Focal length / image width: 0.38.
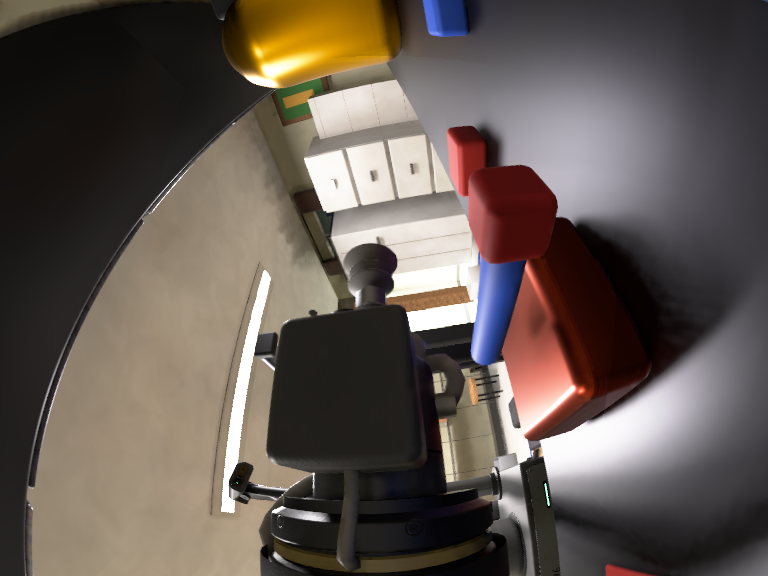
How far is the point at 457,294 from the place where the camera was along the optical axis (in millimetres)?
5001

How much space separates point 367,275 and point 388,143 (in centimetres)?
372.1

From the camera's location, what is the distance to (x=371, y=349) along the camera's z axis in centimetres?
6.0

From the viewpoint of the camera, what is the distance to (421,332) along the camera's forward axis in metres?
2.412

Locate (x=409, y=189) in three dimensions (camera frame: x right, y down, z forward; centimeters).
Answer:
(35.1, -135.5, 390.4)

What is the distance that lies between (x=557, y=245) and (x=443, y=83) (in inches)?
17.20

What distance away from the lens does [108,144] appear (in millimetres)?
523

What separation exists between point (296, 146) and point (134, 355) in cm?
388.5

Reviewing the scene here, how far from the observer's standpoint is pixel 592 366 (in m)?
0.104

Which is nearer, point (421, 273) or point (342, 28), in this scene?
point (342, 28)

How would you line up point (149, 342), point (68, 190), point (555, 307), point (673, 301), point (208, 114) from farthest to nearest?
point (149, 342)
point (208, 114)
point (68, 190)
point (555, 307)
point (673, 301)

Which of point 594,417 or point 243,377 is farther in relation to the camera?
point 243,377

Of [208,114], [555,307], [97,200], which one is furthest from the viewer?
[208,114]

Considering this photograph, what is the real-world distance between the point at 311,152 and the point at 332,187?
568 mm

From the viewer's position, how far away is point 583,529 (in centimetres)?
14.4

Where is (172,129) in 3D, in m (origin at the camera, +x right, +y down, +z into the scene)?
(-0.809, -0.606, 0.812)

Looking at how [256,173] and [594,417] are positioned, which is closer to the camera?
[594,417]

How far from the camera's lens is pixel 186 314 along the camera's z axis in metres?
2.147

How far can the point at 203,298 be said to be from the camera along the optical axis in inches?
95.12

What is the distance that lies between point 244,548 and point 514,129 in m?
3.472

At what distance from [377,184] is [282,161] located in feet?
6.054

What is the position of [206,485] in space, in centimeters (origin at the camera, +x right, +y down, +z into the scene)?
(-150.7, 167.7, 179.4)

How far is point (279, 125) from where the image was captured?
12.861 ft
